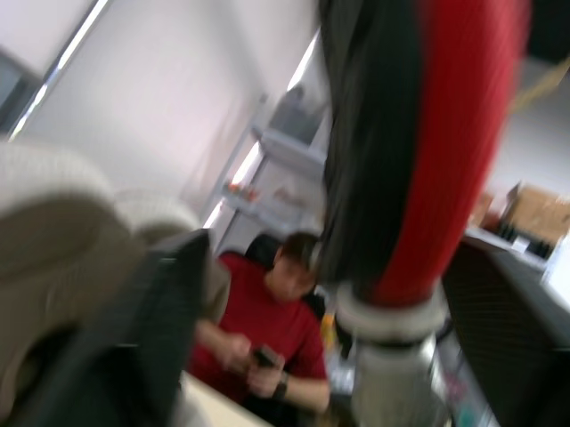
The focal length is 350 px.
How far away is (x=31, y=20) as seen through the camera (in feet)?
2.737

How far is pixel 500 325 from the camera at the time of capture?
0.071 m

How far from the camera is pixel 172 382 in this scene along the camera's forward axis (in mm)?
76

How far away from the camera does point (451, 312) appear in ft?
0.286

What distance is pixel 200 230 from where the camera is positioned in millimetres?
103

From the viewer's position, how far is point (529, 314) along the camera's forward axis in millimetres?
64

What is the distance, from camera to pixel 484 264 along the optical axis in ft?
0.256

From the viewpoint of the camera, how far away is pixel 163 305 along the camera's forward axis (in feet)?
0.232

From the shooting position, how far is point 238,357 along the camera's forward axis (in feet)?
3.047
